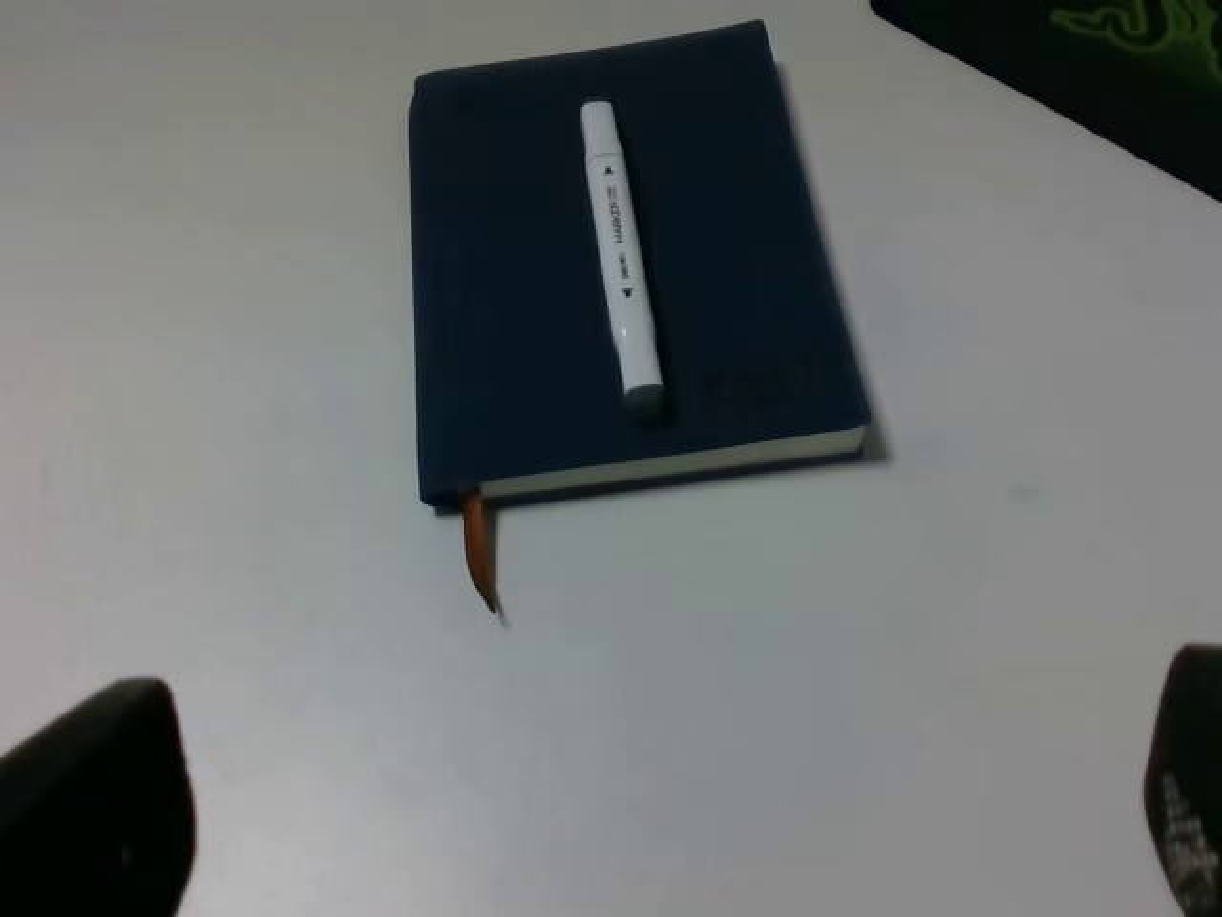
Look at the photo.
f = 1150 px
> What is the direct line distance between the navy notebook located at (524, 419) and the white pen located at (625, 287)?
6.0 centimetres
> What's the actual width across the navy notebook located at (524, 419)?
15.4 centimetres
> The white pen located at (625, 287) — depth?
41.2 centimetres
